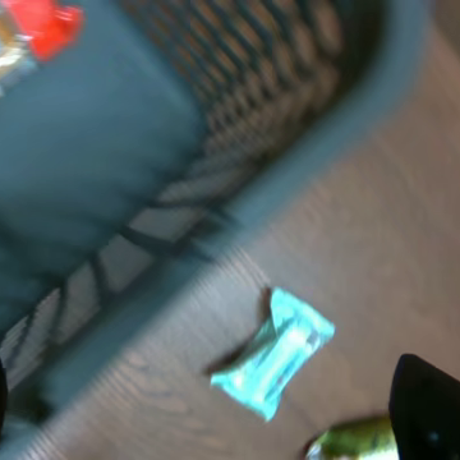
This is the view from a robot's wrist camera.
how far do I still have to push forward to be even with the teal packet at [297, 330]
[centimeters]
28.0
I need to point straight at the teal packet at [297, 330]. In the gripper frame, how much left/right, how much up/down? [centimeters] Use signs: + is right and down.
11.2, 21.7
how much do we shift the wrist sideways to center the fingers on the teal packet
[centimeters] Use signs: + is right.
11.2
